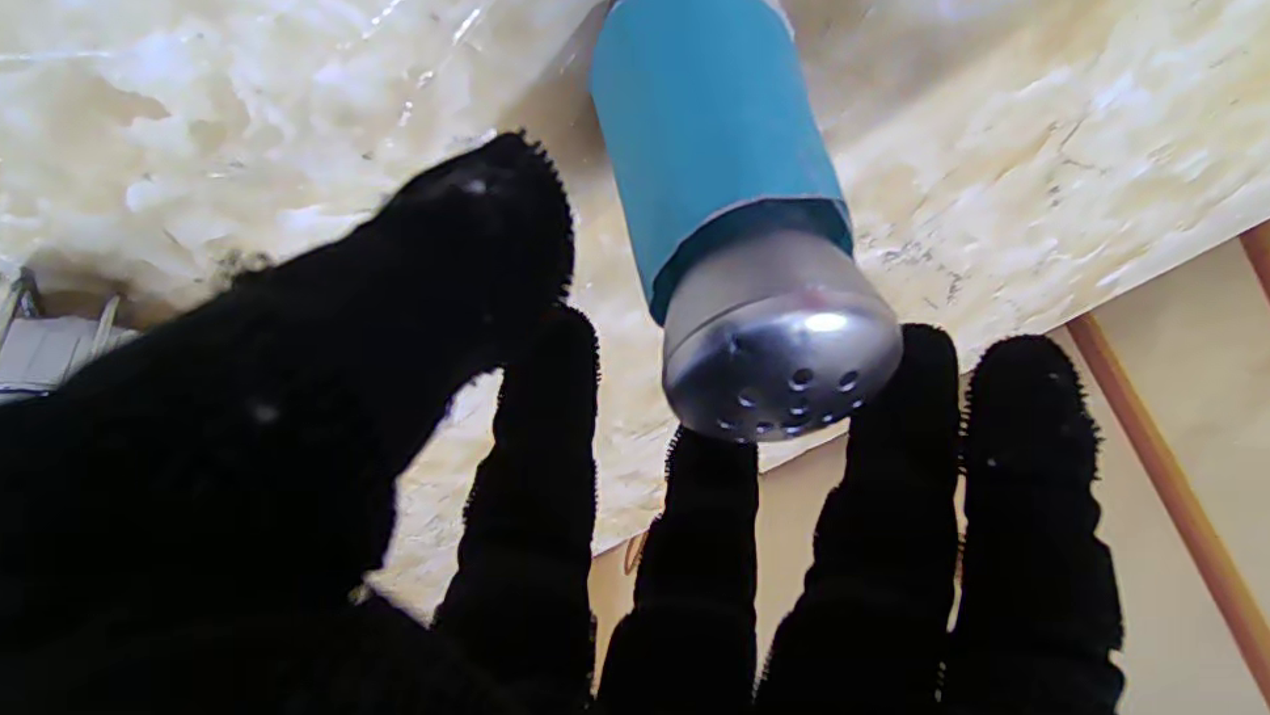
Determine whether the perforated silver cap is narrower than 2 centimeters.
Nope
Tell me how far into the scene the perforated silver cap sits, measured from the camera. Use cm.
About 10.5 centimeters
